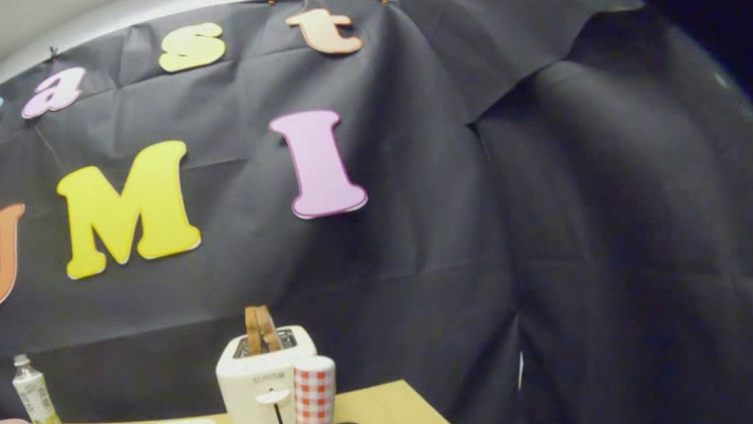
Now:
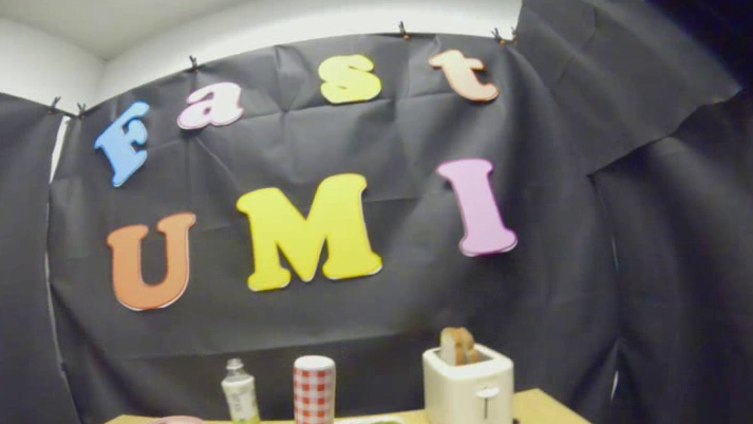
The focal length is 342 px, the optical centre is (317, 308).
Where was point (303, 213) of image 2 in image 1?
[118, 188]
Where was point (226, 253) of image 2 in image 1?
[50, 241]
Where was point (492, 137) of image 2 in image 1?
[347, 89]
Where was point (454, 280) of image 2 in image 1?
[288, 251]
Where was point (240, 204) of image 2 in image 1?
[60, 187]
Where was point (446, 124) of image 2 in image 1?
[292, 79]
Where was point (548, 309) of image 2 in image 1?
[418, 280]
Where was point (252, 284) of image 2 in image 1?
[71, 272]
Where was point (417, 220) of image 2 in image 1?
[244, 184]
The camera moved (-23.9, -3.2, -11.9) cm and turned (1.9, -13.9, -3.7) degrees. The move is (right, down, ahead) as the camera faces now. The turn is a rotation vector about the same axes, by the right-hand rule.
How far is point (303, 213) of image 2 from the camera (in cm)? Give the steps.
In image 1: (118, 188)
Lens distortion: too large to triangulate
Depth ≈ 87.2 cm
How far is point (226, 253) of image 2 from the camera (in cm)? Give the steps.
In image 1: (50, 241)
Lens distortion: too large to triangulate
Depth ≈ 88.6 cm
